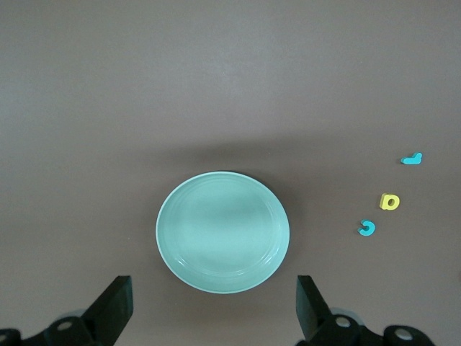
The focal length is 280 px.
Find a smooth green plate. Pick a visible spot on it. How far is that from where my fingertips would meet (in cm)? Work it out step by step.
Where the fingertips would meet: pixel (215, 281), depth: about 16.4 cm
Smooth green plate: pixel (223, 230), depth: about 43.3 cm
Forward = object depth - fingertip depth = 43.3 - 16.4 = 26.9 cm
Right of the fingertips: about -0.4 cm
Down from the fingertips: about 2.1 cm
Distance = sqrt(forward^2 + right^2 + down^2) = sqrt(26.9^2 + (-0.4)^2 + 2.1^2) = 27.0 cm
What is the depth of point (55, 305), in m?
0.47
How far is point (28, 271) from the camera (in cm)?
45.9
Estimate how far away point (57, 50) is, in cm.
37.5
